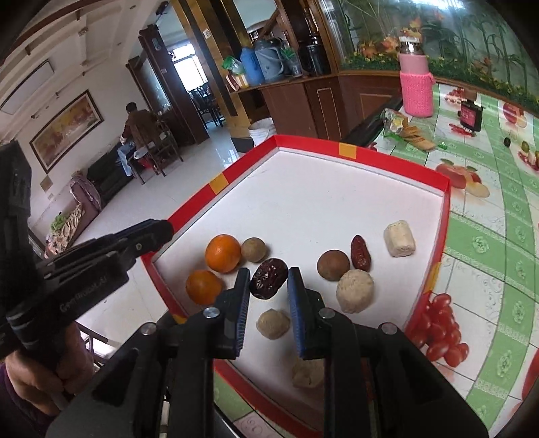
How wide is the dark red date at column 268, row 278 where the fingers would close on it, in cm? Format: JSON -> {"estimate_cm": 1.7}
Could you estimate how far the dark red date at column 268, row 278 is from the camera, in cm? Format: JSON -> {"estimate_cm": 11.0}
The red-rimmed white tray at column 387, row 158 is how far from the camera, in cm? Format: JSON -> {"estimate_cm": 20.3}
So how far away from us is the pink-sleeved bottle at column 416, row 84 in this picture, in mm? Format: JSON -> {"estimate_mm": 268}
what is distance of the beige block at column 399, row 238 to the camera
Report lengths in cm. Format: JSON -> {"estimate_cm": 13.8}
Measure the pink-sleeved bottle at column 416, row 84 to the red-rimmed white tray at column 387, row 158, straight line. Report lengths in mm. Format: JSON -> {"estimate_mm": 273}
